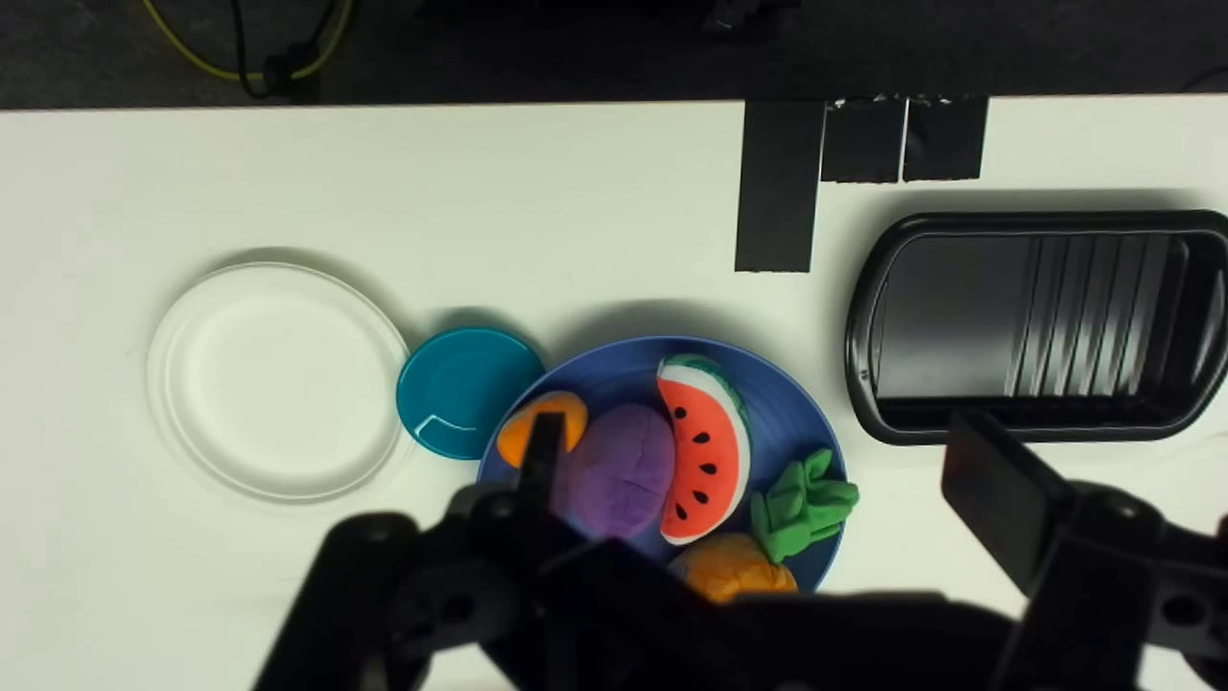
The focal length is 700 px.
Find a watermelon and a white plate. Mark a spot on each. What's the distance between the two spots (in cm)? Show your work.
Watermelon: pixel (696, 461), depth ~ 44.7 cm
White plate: pixel (279, 384), depth ~ 47.5 cm
Gap in the image plane ~ 28.2 cm
Depth gap = 47.5 - 44.7 = 2.8 cm
Straight-line distance = sqrt(gap in the image plane**2 + depth gap**2) = sqrt(28.2**2 + 2.8**2) = 28.3 cm
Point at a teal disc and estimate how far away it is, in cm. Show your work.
Location: (466, 389)
Edge pixels: (418, 442), (502, 331)
Size in the image = sqrt((502 - 418)**2 + (442 - 331)**2) = 139 px
Real size ~ 9.6 cm
Distance = focal length * real size / size in the image = 700 * 9.6 / 139 = 48.3 cm
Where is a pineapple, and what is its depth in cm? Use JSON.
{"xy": [734, 569], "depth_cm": 45.8}
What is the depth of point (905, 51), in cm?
105.3
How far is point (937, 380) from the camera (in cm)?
48.6
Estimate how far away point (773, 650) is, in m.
0.076
